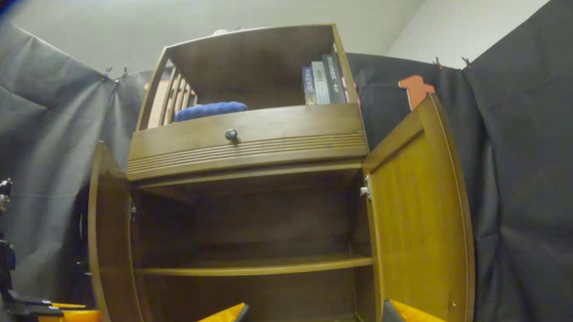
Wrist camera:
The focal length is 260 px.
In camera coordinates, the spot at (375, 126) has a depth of ninety-seven centimetres.
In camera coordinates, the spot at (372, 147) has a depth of ninety-three centimetres.
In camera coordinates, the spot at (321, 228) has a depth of eighty centimetres.
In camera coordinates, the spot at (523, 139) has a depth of seventy centimetres.
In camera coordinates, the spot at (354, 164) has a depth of fifty centimetres.
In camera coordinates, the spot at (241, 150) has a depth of fifty-two centimetres.
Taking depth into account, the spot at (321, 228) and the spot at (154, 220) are fifty-three centimetres apart.
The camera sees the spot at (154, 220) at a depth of fifty-eight centimetres.
